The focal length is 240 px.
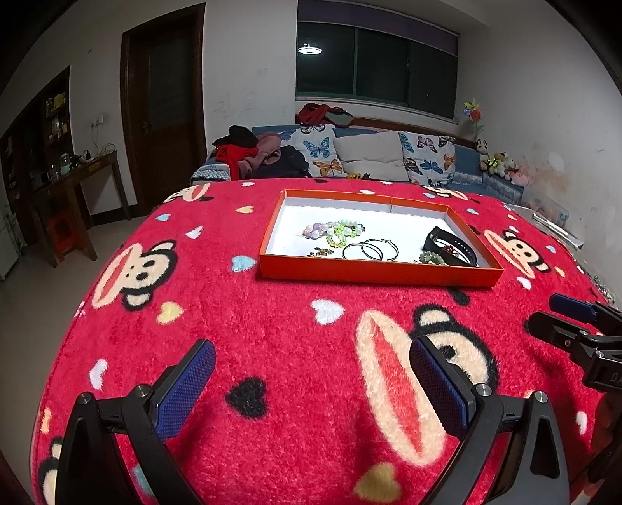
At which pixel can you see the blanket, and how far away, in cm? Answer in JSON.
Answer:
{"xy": [271, 330], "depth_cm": 19.9}

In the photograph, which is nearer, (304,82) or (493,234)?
(493,234)

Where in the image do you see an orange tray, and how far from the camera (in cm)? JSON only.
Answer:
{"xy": [373, 274], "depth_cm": 23.9}

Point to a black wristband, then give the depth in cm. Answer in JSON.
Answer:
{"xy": [451, 246], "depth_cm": 29.1}

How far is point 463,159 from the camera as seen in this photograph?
1.783m

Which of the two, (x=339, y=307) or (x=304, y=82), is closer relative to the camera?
(x=339, y=307)

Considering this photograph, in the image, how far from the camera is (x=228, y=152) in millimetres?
1255

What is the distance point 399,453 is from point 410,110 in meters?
2.965

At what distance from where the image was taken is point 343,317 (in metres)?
0.212

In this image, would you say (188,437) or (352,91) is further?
(352,91)

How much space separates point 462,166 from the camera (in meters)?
1.811

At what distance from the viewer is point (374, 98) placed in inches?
85.05

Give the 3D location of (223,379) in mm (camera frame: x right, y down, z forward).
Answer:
(-67, 83, 159)

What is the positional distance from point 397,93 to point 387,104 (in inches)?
12.53

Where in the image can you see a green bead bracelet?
(432, 258)

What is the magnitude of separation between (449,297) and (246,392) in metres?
0.226

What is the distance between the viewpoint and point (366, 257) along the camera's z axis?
0.284 metres

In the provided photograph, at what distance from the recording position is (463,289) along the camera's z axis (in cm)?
24.8

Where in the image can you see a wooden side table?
(74, 182)

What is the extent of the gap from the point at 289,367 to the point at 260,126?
80.54 inches

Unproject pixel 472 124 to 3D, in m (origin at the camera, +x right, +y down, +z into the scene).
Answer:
(1.892, -1.715, 1.924)

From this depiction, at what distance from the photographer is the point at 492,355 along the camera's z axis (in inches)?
6.67
